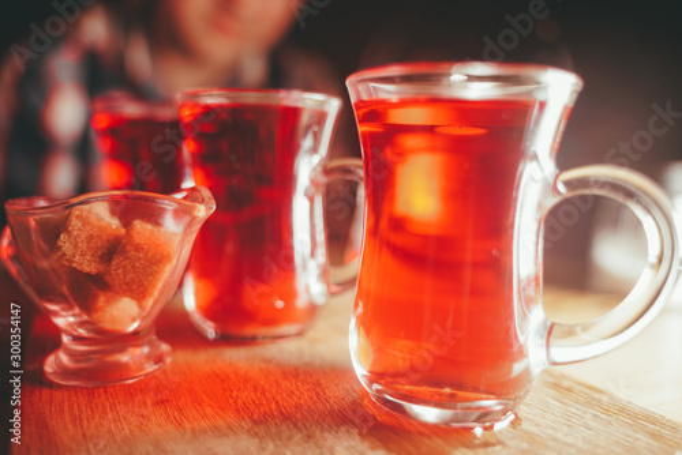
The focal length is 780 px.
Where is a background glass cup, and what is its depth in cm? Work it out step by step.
Location: (259, 209)
Edge pixels: (257, 337), (265, 91)
Size in pixels = sqrt((265 - 257)^2 + (337 - 91)^2) = 246 px
True size ≈ 10.4 cm
Distance from the camera = focal length * true size / size in pixels = 780 * 10.4 / 246 = 33.0 cm
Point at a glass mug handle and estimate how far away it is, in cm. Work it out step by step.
Location: (318, 215)
Edge pixels: (330, 293), (333, 160)
Size in pixels = sqrt((333 - 330)^2 + (293 - 160)^2) = 133 px
True size ≈ 5.8 cm
Distance from the camera = focal length * true size / size in pixels = 780 * 5.8 / 133 = 34.0 cm
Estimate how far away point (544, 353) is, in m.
0.26
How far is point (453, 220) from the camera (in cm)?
25.4
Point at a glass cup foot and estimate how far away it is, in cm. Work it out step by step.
Location: (439, 413)
Edge pixels: (366, 405), (513, 418)
Size in pixels = sqrt((513 - 366)^2 + (418 - 405)^2) = 148 px
True size ≈ 4.8 cm
Distance from the camera = focal length * true size / size in pixels = 780 * 4.8 / 148 = 25.3 cm
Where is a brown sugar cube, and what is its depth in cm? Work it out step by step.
Location: (142, 262)
Edge pixels: (127, 296), (157, 226)
Size in pixels = sqrt((157 - 127)^2 + (296 - 226)^2) = 76 px
True size ≈ 2.8 cm
Distance from the camera = focal length * true size / size in pixels = 780 * 2.8 / 76 = 28.7 cm
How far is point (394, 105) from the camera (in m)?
0.26
